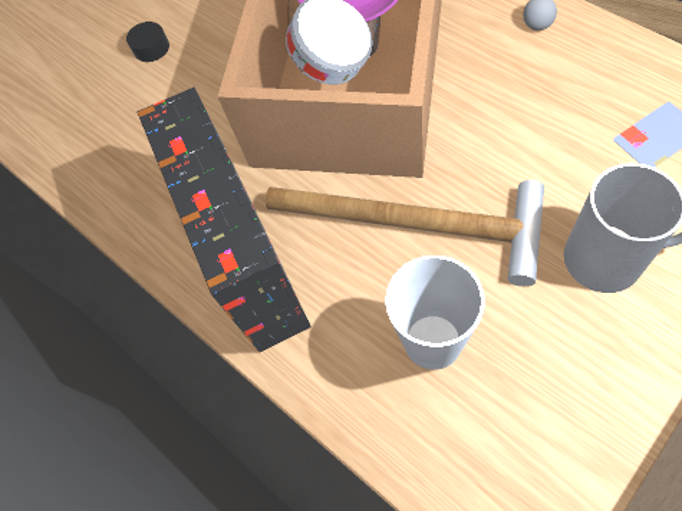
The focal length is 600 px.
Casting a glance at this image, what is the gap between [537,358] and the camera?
558 mm

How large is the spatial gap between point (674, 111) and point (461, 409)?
0.419 m

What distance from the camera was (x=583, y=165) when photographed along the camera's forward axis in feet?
2.113

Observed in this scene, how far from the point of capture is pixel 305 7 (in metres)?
0.598

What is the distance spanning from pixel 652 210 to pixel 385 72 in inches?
13.88

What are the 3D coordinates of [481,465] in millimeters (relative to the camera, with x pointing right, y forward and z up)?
(125, 523, -186)

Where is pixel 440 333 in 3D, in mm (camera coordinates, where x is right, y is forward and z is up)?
(96, 577, -76)

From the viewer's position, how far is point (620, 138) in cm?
65.3

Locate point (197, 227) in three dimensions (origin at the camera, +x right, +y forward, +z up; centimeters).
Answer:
(-11.6, 49.0, 2.3)

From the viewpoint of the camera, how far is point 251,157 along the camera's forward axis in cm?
67.8

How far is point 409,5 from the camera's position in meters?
0.779

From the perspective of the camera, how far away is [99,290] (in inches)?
68.82

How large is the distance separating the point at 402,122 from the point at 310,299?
0.654 feet

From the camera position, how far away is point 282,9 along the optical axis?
0.728 metres

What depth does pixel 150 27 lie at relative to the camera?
78.9 centimetres
